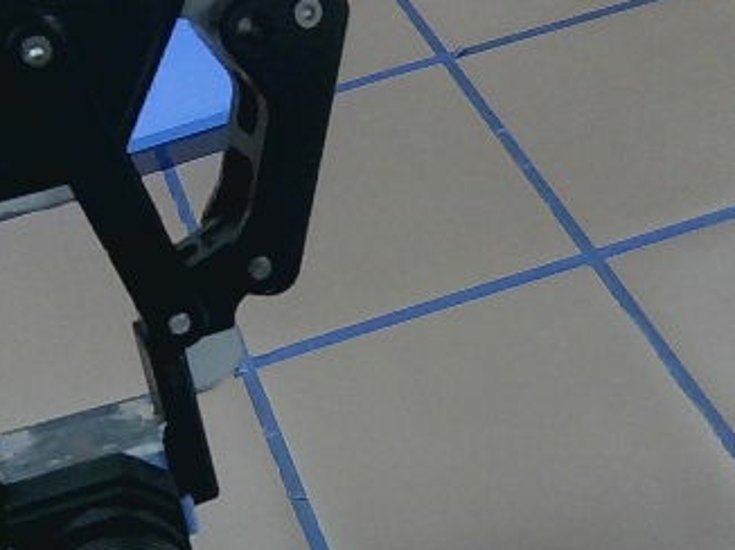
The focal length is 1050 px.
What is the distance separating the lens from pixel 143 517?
0.18m

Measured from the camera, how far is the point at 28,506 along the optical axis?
0.622 feet

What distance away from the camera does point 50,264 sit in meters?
0.73

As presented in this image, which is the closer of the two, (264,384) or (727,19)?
(264,384)

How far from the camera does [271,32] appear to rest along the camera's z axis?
0.643 ft

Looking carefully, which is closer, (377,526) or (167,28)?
(167,28)

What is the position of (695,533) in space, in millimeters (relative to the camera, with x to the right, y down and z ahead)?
(174, 138, 568)

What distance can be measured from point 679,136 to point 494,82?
143mm

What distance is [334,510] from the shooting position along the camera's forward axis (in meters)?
0.58

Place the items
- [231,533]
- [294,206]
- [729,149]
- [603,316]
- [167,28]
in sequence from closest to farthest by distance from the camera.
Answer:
[167,28] → [294,206] → [231,533] → [603,316] → [729,149]

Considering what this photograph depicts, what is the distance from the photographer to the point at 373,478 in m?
0.60

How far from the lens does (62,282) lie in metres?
0.71

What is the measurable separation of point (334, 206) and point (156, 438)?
547 millimetres

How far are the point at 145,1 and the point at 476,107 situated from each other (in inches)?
25.63

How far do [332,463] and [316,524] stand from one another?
4.1 cm

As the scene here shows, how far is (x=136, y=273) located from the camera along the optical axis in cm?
20.5

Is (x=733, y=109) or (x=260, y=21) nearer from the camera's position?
(x=260, y=21)

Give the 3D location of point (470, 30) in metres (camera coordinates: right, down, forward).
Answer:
(0.081, -0.196, 0.885)

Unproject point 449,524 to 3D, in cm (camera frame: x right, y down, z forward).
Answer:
(4.6, 13.7, 57.7)

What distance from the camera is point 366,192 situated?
2.499 feet

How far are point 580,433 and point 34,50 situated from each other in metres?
0.49

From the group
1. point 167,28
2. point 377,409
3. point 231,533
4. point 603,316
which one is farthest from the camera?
point 603,316

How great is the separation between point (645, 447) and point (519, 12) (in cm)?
42.6
